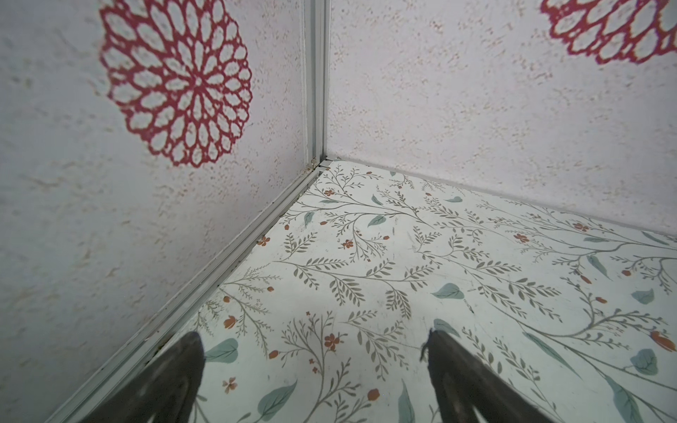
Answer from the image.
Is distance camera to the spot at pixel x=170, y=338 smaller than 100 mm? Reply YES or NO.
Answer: NO.
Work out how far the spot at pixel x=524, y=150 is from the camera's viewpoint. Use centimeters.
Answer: 36.6 cm.
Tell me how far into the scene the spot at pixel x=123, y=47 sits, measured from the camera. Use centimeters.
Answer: 18.9 cm.
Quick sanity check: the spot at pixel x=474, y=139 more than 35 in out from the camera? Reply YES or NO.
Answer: NO.
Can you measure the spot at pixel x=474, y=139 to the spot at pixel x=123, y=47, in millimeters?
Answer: 458 mm.
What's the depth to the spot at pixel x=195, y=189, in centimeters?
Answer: 28.5 cm.
